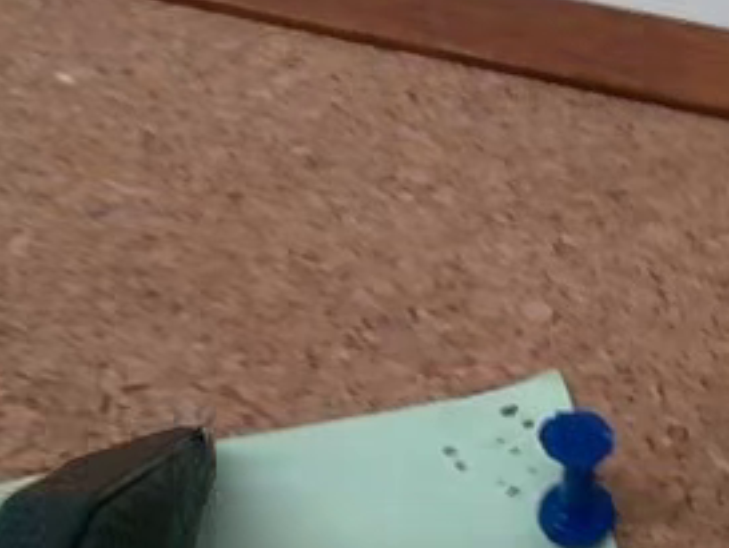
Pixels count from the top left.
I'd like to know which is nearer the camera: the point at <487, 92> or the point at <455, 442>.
The point at <455, 442>
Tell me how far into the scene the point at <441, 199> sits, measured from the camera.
About 0.133 m
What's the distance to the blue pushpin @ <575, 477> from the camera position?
About 0.093 m
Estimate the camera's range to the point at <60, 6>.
About 0.169 m
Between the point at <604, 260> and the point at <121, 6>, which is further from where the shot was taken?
The point at <121, 6>
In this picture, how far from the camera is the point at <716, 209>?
About 0.128 m
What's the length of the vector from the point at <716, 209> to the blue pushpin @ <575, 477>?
About 0.051 m
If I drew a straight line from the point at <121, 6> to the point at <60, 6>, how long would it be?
About 0.009 m
